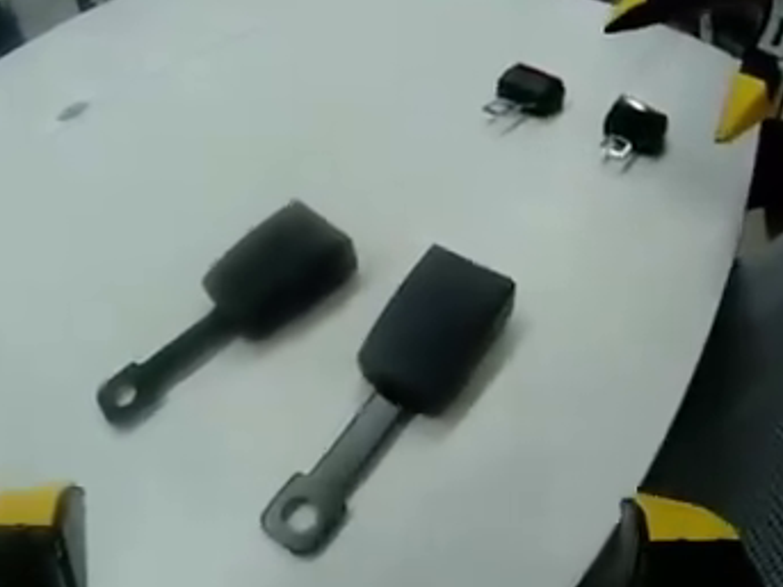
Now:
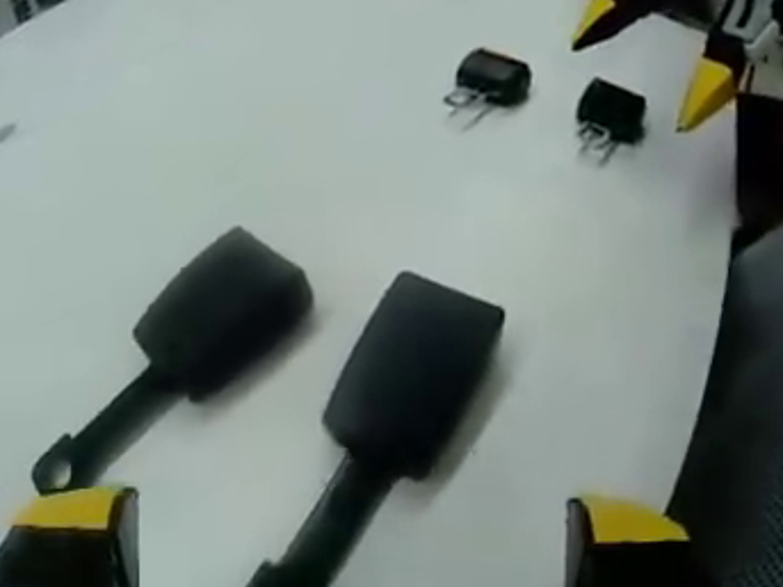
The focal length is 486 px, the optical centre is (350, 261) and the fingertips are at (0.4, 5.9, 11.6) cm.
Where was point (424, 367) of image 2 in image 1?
[444, 324]
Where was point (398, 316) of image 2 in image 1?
[426, 281]
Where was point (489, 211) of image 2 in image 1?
[515, 205]
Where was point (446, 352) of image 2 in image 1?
[464, 313]
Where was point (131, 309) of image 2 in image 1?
[196, 266]
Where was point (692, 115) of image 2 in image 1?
[731, 126]
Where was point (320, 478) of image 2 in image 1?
[350, 409]
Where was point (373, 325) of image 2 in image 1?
[405, 287]
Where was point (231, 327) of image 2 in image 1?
[287, 280]
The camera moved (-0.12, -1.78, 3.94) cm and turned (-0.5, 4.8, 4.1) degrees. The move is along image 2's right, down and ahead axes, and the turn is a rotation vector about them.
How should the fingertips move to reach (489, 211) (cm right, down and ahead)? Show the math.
Match in image 1: (515, 205)
Lens distortion: too large to triangulate
Estimated depth ≈ 26.3 cm
Right of the camera ≈ 7.8 cm
Down from the camera ≈ -2.8 cm
From the fingertips = (right, down, depth) − fingertips = (7.8, -2.8, 26.3) − (0.4, 5.9, 11.6) = (7.4, -8.7, 14.7) cm
Between the fingers? no
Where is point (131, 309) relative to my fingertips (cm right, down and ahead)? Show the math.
Match in image 1: (196, 266)
Lens distortion: too large to triangulate
Estimated depth ≈ 22.9 cm
Right of the camera ≈ -11.1 cm
Down from the camera ≈ 2.4 cm
From the fingertips = (right, down, depth) − fingertips = (-11.1, 2.4, 22.9) − (0.4, 5.9, 11.6) = (-11.5, -3.5, 11.3) cm
Between the fingers? no
